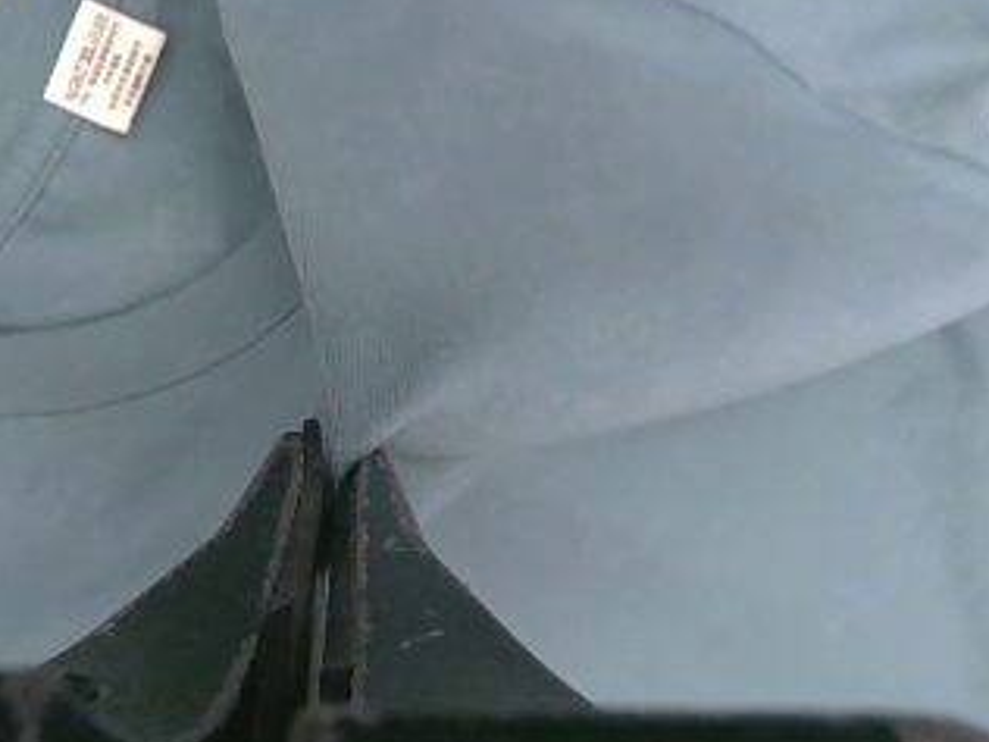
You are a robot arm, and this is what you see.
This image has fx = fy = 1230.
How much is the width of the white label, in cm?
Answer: 2.0 cm
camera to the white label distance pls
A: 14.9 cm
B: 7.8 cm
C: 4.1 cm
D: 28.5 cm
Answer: D
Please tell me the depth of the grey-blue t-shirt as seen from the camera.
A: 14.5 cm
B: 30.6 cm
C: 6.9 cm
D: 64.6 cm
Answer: B
